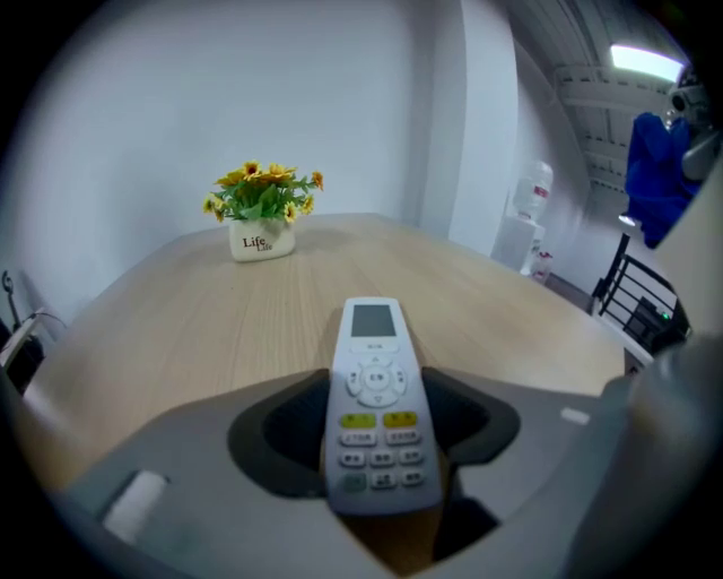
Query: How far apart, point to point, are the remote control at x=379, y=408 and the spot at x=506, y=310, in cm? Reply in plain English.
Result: Estimated: 20.5 cm.
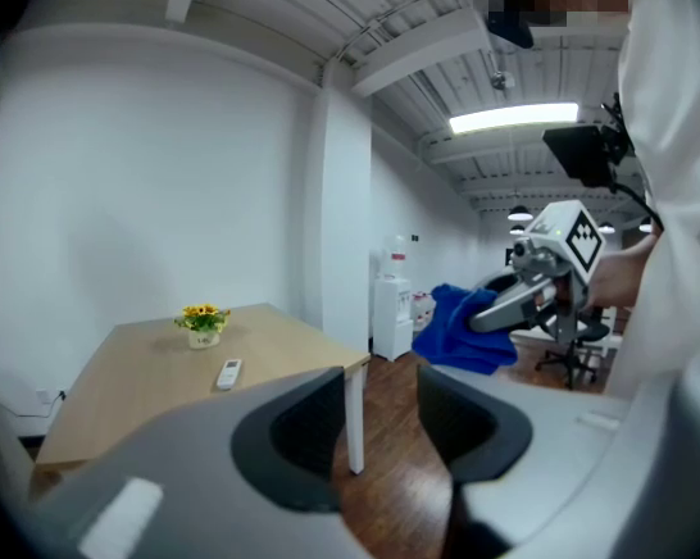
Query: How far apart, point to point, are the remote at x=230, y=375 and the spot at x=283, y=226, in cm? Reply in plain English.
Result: Estimated: 116.1 cm.
